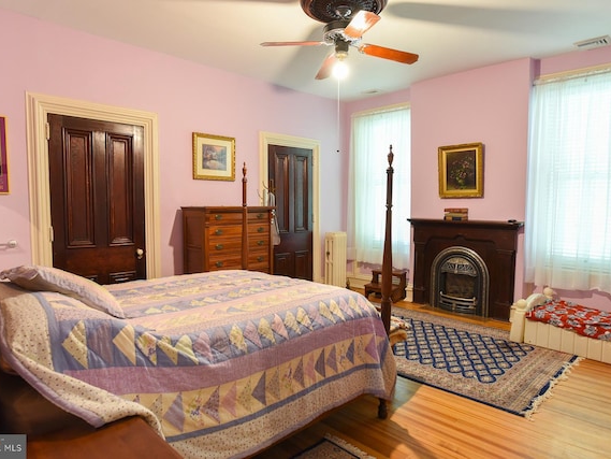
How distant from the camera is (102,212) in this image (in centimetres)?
358

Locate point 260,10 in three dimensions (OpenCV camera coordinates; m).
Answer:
(-0.36, -1.75, 3.08)

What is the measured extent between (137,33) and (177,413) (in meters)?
3.33

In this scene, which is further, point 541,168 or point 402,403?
point 541,168

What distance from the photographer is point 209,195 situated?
175 inches

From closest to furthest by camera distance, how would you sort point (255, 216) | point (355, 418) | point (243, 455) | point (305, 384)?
point (243, 455), point (305, 384), point (355, 418), point (255, 216)

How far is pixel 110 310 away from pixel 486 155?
14.5ft

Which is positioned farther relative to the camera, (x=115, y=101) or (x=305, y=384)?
(x=115, y=101)

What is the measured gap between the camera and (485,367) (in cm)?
321

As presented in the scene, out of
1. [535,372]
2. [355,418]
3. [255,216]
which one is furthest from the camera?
[255,216]

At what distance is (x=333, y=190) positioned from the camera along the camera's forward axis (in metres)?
6.07

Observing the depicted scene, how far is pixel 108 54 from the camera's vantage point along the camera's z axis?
3.56m

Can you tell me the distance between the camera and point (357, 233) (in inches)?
236

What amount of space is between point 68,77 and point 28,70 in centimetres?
29

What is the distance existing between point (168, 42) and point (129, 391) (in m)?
3.37

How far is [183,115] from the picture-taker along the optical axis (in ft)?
13.6

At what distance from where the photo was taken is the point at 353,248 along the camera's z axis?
20.0 ft

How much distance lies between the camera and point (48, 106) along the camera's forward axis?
3.22 m

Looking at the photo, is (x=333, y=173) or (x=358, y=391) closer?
(x=358, y=391)

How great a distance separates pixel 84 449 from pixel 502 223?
442cm

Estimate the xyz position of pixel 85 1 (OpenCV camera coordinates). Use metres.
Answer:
(-1.67, -1.72, 2.88)

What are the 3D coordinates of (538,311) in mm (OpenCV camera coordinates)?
(2231, 782, 3770)

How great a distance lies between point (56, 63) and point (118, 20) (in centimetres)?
65
